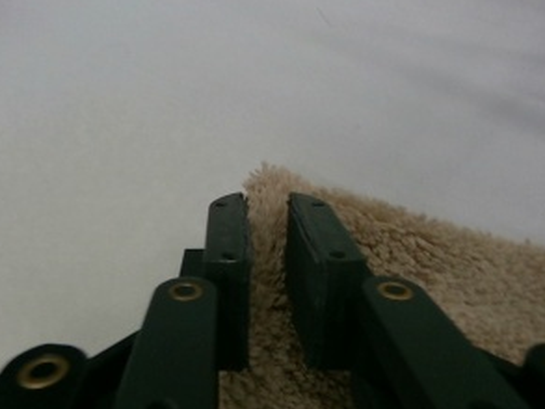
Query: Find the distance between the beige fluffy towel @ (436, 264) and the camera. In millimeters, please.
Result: 102 millimeters
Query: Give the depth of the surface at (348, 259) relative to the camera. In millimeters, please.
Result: 74 millimeters
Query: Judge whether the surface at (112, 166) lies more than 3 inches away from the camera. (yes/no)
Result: yes
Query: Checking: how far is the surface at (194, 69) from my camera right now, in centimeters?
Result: 18.3 centimeters
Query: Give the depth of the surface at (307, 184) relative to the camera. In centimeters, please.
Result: 14.6 centimeters
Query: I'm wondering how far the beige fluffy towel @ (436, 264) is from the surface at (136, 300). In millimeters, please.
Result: 91 millimeters
